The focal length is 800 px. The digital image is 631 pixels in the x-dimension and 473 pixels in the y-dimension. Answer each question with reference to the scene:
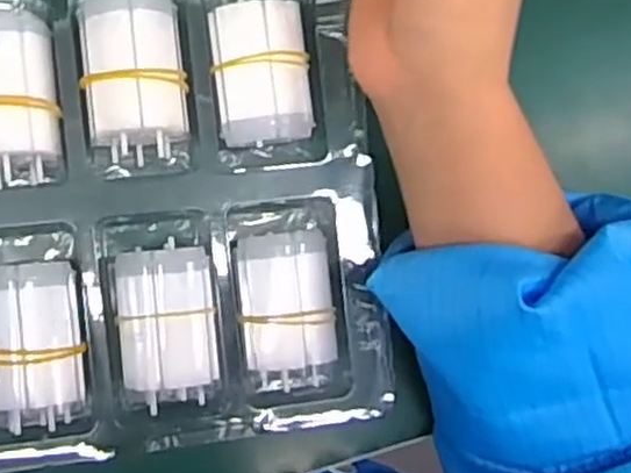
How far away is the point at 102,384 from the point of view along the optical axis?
0.31 meters

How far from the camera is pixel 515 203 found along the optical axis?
298 millimetres

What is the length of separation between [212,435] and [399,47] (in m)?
0.18

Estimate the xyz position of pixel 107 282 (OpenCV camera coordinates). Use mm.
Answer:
(-83, 19, 316)

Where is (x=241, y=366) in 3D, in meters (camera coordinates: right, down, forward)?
(-0.030, 0.053, 0.324)

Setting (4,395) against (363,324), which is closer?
(4,395)

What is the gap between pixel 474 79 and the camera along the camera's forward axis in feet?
0.92

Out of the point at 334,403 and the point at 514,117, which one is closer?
the point at 514,117

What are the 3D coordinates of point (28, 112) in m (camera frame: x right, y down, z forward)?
(-0.108, -0.047, 0.297)

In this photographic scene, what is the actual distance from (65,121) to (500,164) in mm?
167

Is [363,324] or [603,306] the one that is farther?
[363,324]

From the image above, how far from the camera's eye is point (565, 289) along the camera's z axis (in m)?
0.27

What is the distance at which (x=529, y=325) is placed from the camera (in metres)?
0.28

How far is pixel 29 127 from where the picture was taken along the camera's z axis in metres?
0.30

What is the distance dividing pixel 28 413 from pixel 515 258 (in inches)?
7.52

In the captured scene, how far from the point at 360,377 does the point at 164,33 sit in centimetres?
16.0

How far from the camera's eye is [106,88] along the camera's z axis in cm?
30.7

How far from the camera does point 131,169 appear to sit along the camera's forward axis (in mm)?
336

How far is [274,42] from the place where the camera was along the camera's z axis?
1.047 ft

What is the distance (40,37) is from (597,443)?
0.26m
